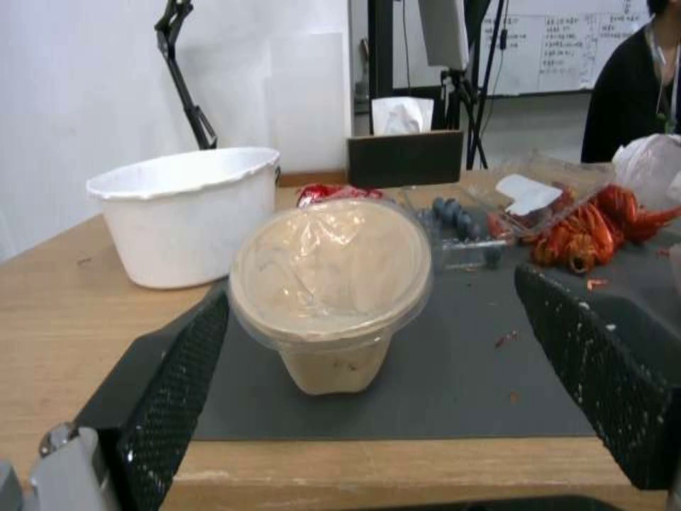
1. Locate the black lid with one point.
Not in the image.
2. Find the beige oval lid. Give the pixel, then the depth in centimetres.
331,266, 32.0 cm
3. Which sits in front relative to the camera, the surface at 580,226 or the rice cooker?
Rice cooker not visible.
